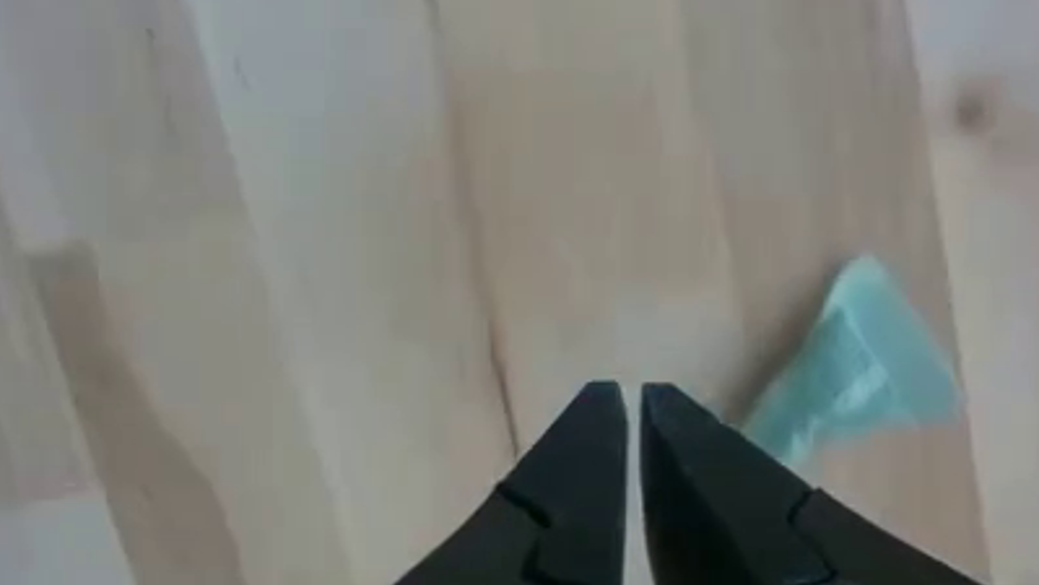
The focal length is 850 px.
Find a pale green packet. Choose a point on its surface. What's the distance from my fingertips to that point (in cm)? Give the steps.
Where the fingertips would meet: at (650, 429), depth ≈ 10.9 cm
Pale green packet: at (866, 380), depth ≈ 17.4 cm
Forward = object depth − fingertip depth = 17.4 − 10.9 = 6.5 cm
Right of the fingertips ≈ 5.1 cm
Down from the fingertips ≈ 0.1 cm
Total distance = √(forward² + right² + down²) = √(6.5² + 5.1² + 0.1²) = 8.3 cm
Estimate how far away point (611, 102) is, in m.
0.163
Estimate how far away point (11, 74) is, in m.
0.157
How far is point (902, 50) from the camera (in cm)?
16.4
